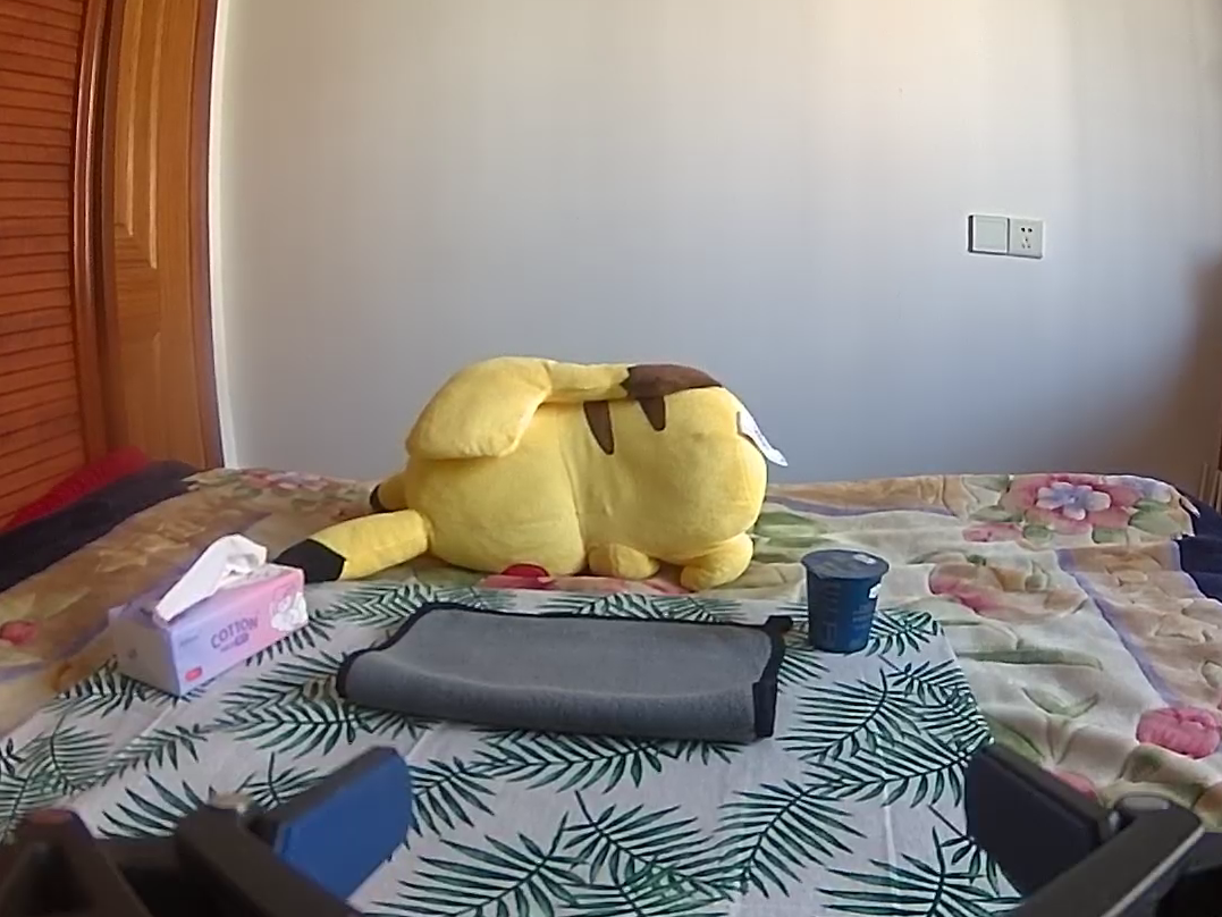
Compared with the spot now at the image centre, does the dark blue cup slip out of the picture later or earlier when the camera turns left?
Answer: Earlier.
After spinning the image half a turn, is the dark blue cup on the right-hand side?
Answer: No.
